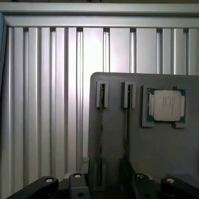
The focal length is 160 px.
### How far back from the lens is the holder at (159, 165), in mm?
238 millimeters

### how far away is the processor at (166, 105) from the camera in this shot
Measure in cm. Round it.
23 centimeters

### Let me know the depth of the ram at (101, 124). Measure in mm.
227 millimeters

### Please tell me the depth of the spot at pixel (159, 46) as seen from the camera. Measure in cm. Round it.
25 centimeters

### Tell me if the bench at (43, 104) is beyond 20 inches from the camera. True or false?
false

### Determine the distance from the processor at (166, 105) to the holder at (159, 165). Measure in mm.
89 millimeters

